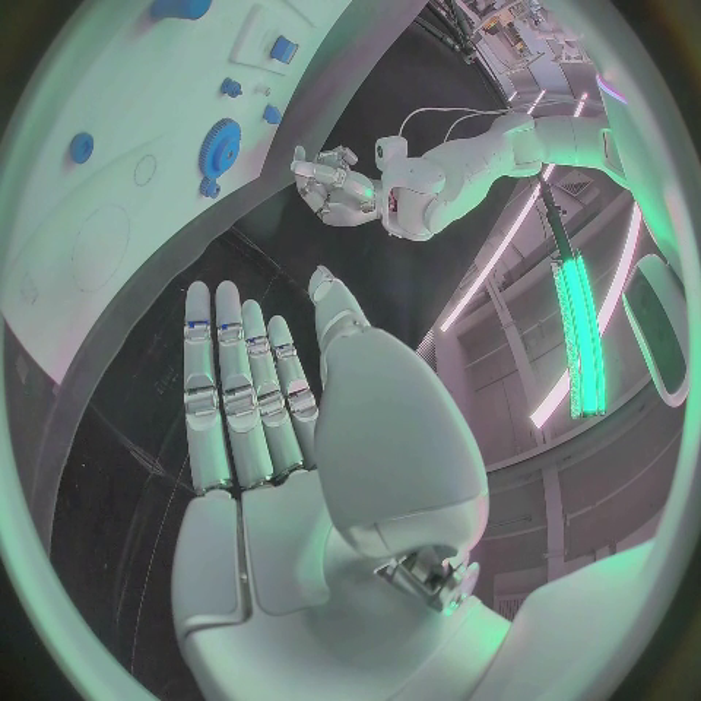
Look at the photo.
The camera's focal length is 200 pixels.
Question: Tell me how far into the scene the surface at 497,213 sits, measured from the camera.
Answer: 1020 mm

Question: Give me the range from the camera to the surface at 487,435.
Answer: 1971 mm

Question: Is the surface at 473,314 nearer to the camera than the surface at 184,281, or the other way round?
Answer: the surface at 184,281

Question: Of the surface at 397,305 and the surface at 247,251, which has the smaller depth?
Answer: the surface at 247,251

